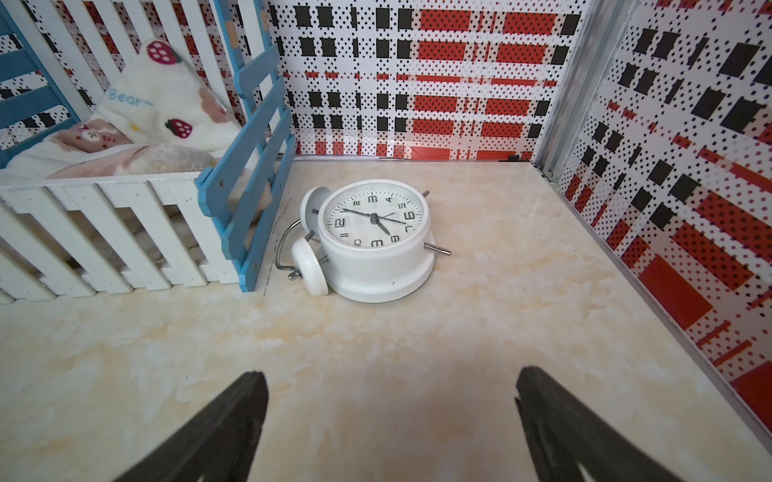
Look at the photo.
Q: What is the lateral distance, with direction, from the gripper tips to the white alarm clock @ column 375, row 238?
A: Left: 1.2 centimetres.
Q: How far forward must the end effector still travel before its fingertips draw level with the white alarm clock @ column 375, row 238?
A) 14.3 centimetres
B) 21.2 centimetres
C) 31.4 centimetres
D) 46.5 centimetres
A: A
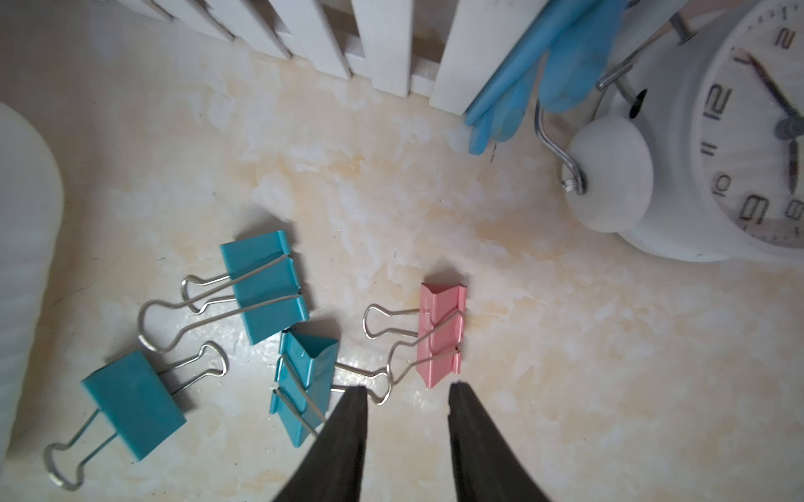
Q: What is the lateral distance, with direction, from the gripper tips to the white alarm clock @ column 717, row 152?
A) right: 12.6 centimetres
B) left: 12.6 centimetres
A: A
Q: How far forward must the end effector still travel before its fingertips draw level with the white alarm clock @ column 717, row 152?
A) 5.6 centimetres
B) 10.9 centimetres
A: A
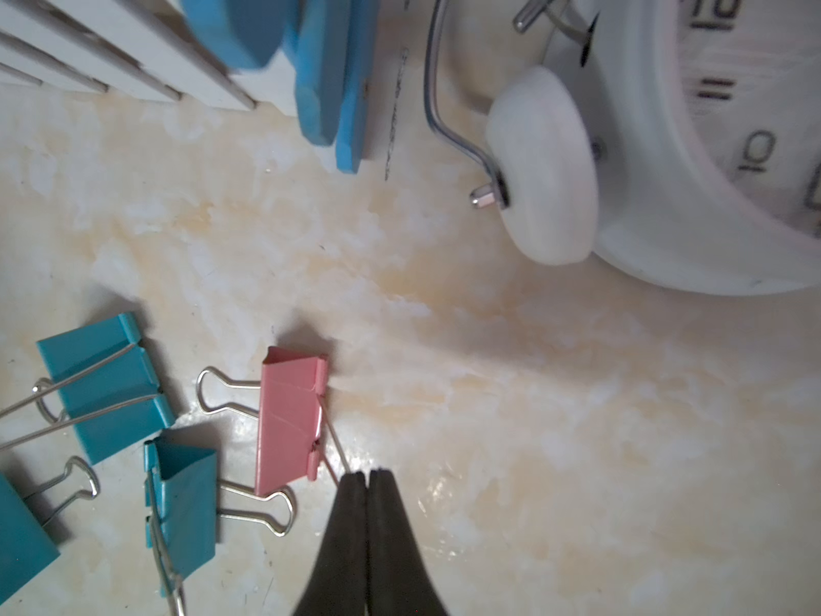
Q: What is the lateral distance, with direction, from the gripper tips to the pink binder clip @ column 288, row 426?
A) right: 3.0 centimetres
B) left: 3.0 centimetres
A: B
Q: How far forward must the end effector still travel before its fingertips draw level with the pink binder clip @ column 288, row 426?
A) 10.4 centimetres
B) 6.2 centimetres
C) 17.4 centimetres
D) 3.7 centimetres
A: D
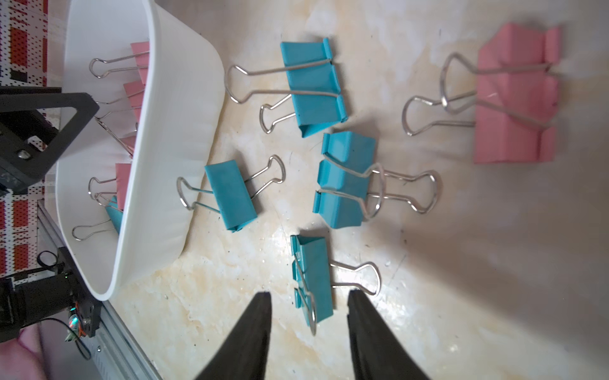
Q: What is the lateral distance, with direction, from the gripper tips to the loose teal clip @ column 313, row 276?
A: Right: 0.4 centimetres.
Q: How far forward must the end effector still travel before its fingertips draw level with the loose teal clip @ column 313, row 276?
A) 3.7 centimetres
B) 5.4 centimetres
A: A
